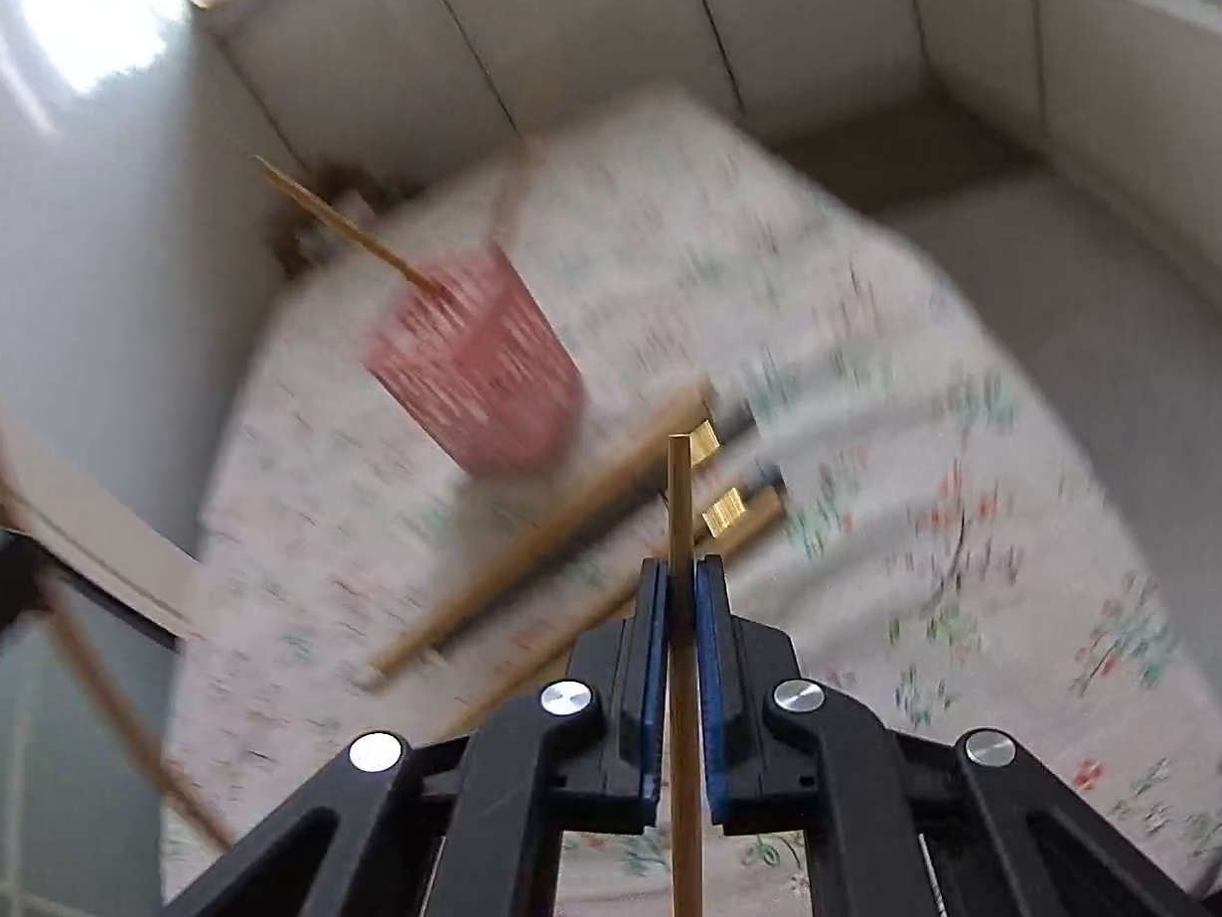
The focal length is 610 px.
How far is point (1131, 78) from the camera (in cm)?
50.0
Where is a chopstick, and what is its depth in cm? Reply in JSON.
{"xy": [684, 411], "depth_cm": 32.2}
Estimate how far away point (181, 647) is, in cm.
34.9
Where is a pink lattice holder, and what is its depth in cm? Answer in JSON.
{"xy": [474, 362], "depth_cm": 28.1}
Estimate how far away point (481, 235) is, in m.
0.56
